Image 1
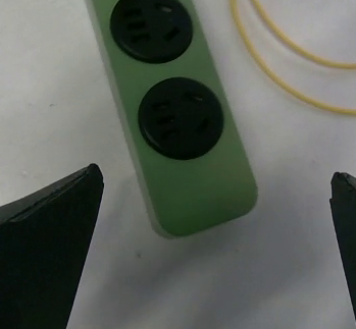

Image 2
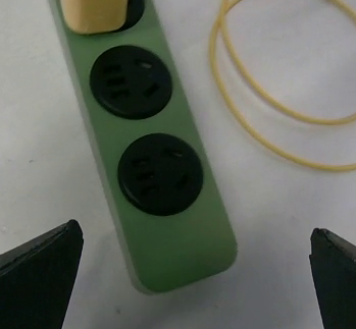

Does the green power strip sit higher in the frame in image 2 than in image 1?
no
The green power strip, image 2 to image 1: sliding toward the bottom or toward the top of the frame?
toward the top
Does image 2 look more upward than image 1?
yes
